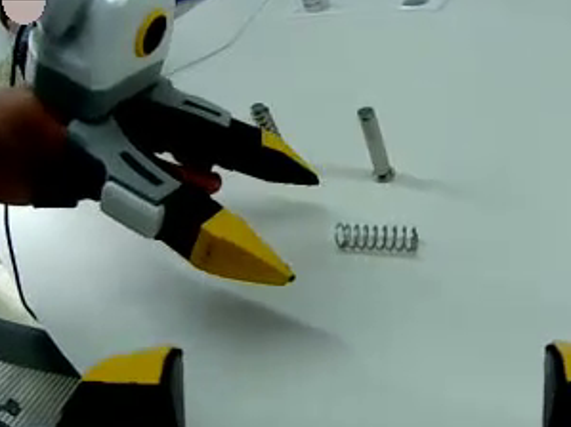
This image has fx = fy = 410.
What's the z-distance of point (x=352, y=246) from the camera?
Roughly 25.2 centimetres from the viewpoint.

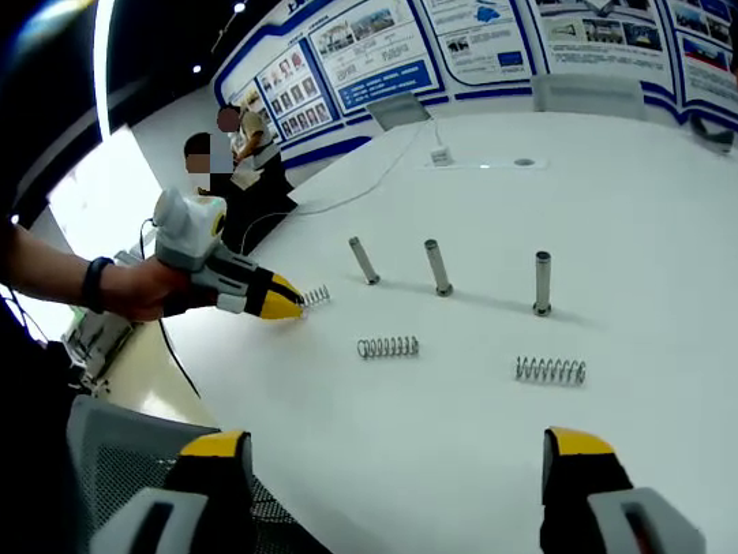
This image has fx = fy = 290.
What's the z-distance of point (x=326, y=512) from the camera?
Roughly 14.6 centimetres from the viewpoint.

